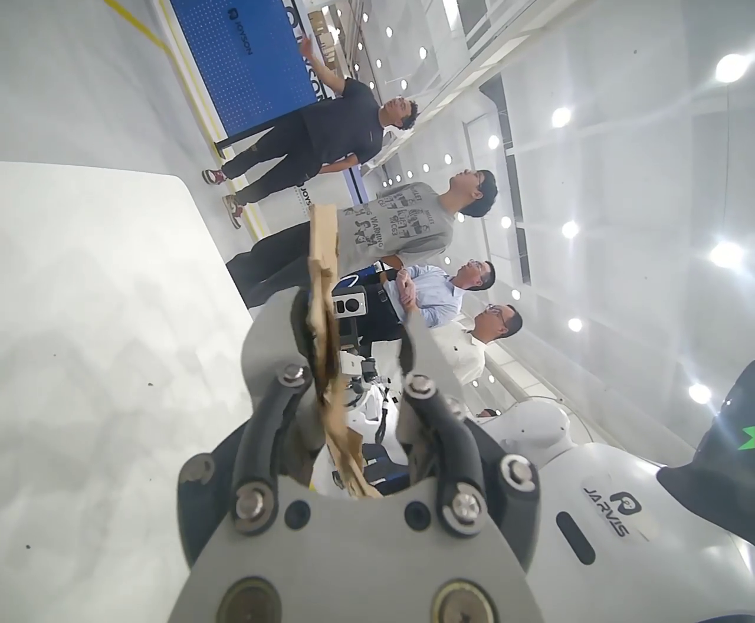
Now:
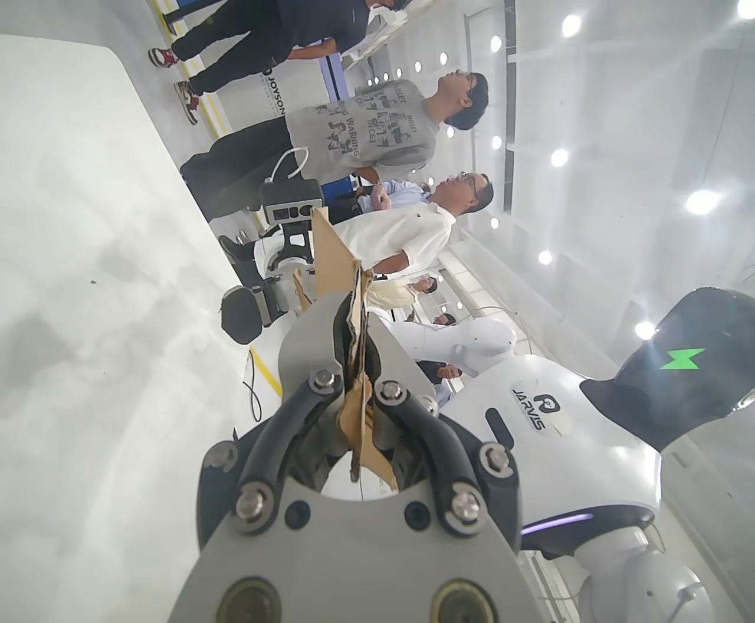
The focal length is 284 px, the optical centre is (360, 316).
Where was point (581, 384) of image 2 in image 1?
[658, 475]
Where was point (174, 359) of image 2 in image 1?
hidden
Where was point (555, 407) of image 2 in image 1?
[636, 507]
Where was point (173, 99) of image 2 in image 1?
[221, 209]
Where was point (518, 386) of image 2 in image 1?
[589, 484]
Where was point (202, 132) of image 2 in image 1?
[244, 235]
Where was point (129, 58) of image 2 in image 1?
[184, 178]
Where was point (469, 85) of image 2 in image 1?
[478, 181]
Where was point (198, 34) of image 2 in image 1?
[243, 158]
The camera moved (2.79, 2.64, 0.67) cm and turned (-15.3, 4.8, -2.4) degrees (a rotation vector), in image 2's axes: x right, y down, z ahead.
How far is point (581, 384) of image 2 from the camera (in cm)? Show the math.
Same point in image 1: (658, 475)
Lens distortion: too large to triangulate
Depth by eye ≈ 44.2 cm
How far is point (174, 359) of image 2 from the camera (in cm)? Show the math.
Same point in image 1: hidden, so can't triangulate
Depth by eye ≈ 41.4 cm
